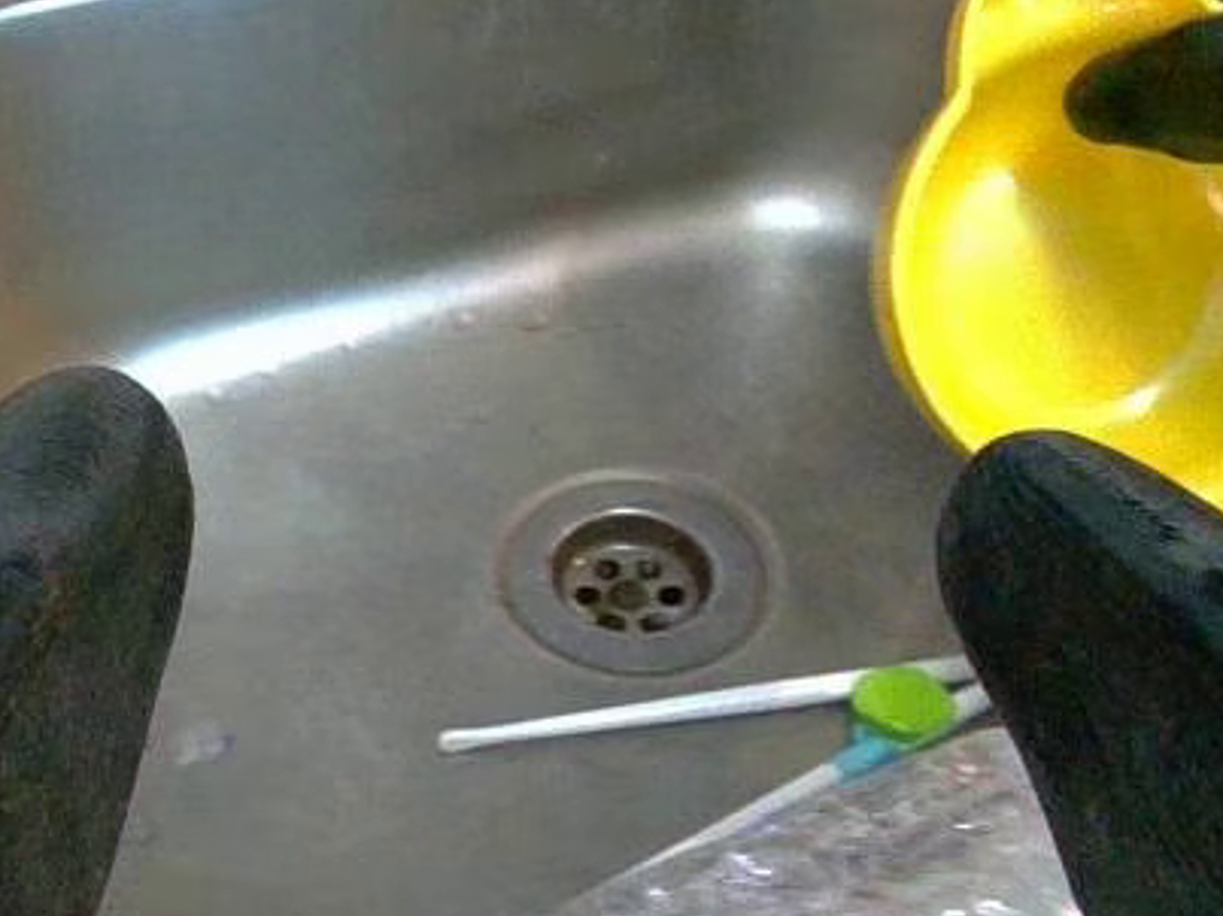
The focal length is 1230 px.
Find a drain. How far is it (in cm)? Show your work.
Position in the image: (632, 574)
Edge pixels: (502, 574), (763, 574)
Apparent size = 763 − 502 = 261 px
True size ≈ 8.1 cm
Depth = focal length × true size ÷ apparent size = 1230 × 8.1 ÷ 261 = 38.2 cm
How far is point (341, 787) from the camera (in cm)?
32.5
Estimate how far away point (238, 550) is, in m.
0.382
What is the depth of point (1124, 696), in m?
0.078
